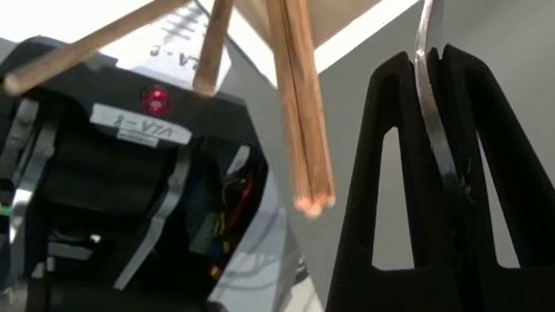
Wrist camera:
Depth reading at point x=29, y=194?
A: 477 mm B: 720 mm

B

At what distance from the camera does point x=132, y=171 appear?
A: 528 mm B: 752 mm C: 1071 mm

B

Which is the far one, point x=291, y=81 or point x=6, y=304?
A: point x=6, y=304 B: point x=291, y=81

A

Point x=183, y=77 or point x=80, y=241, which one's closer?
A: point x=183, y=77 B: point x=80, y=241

A

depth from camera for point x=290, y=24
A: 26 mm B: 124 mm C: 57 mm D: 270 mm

D

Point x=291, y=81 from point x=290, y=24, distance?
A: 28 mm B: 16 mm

A

